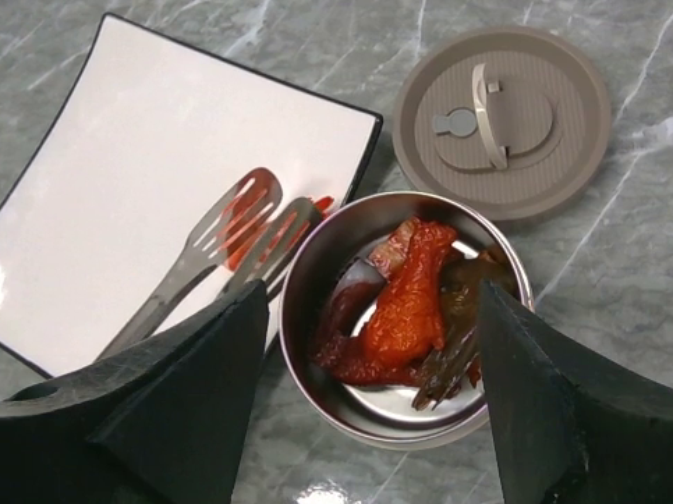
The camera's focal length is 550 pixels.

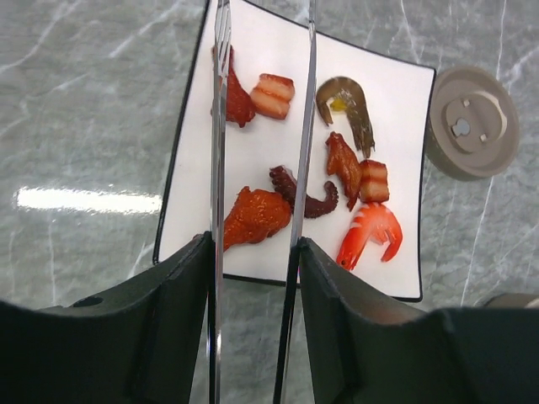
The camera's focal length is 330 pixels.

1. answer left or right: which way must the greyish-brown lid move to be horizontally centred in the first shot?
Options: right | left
left
